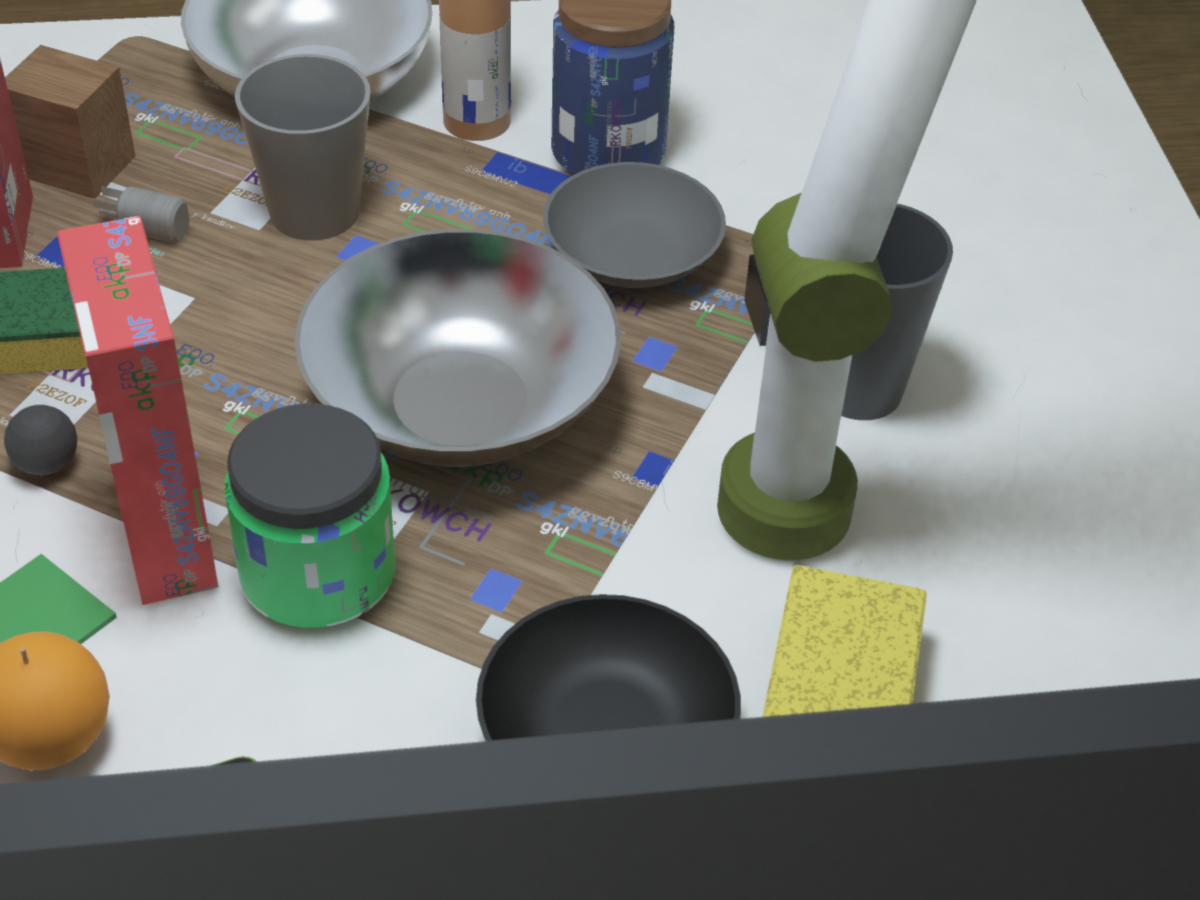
The estimated distance from the charger at (x=153, y=209) to the box at (x=140, y=406) is 0.321 m.
The 3D distance between the bowl at (x=634, y=223) and the ball at (x=40, y=439) comes to 0.409 m.
Seen from the camera, the charger at (x=153, y=209) lies at a depth of 1.192 m.
Looking through the camera, the spot at (x=416, y=427) is about 1.099 m away.
The spot at (x=758, y=281) lies at roughly 1.148 m from the camera.
The distance from the camera to the bowl at (x=634, y=223) is 1.234 m.
The depth gap between the box at (x=140, y=406) and the farther spot at (x=1115, y=208) is 0.363 m.
